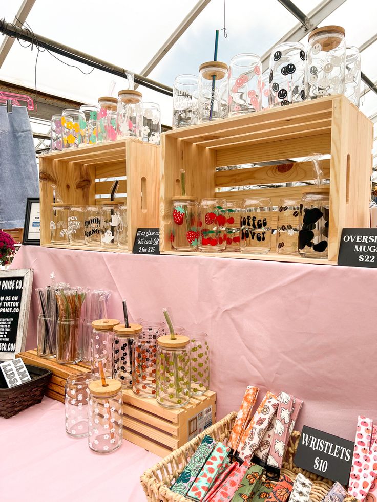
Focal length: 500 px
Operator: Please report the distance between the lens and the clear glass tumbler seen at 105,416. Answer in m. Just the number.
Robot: 0.990
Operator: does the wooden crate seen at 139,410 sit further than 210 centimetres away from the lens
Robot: no
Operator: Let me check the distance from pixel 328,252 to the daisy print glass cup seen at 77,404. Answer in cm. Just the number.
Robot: 60.6
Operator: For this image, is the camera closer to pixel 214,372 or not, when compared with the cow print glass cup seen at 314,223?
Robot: no
